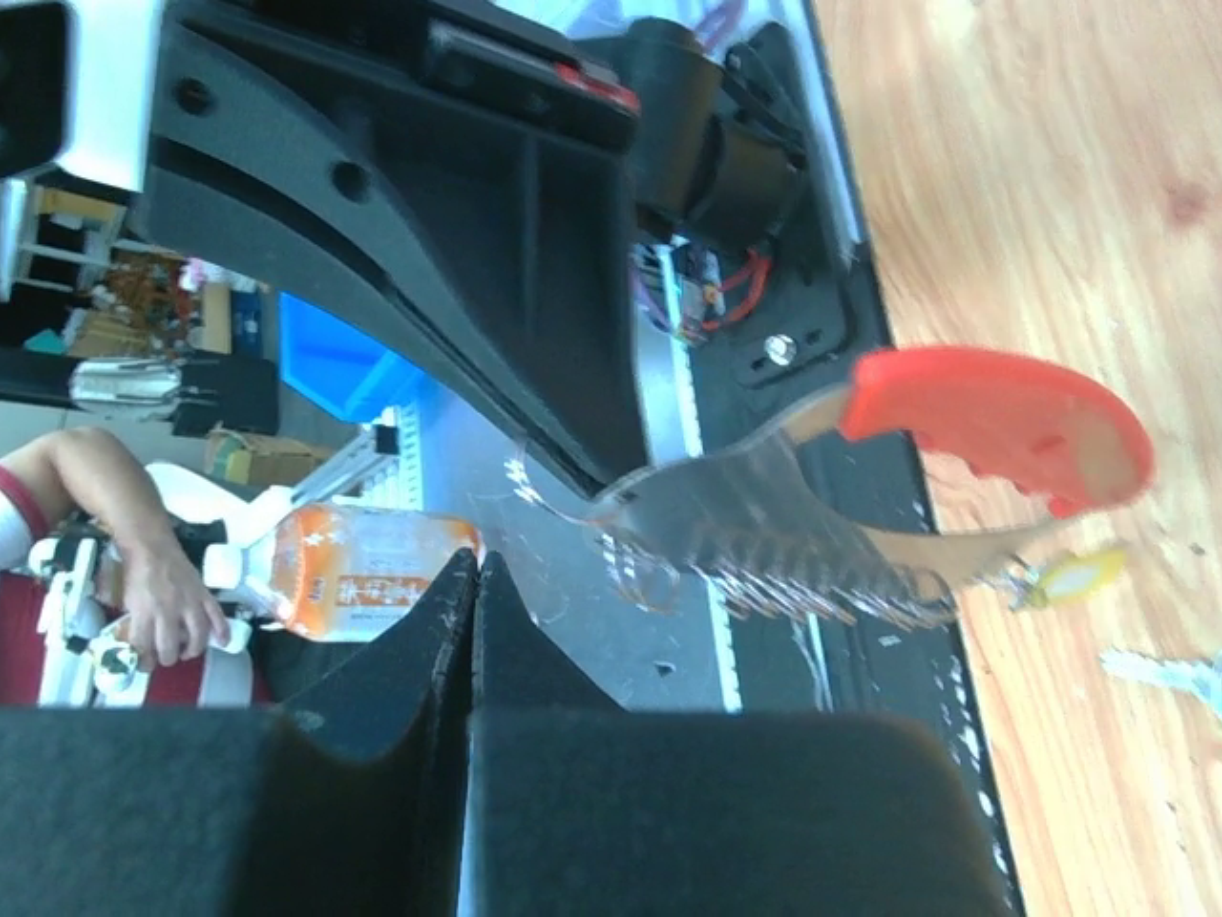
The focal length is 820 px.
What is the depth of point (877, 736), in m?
0.033
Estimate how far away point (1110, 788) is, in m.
0.287
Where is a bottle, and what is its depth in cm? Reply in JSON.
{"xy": [337, 574], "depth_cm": 57.7}
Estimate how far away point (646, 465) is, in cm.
15.9
